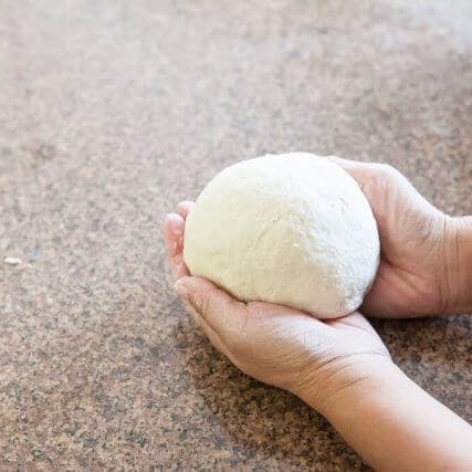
**The spot at <185, 170> or the spot at <252, 186>: which one is nearer the camera?
[A] the spot at <252, 186>
[B] the spot at <185, 170>**
A

**From the camera, how far is the ball of dough?
[A] 80cm
[B] 53cm**
A

**The spot at <462, 380> is how far from the camera?
[A] 43cm
[B] 86cm**
B

**Report the point-to-point distance between the spot at <108, 356> and the ball of dough @ <285, 234>.
[A] 37cm
[B] 18cm**
B

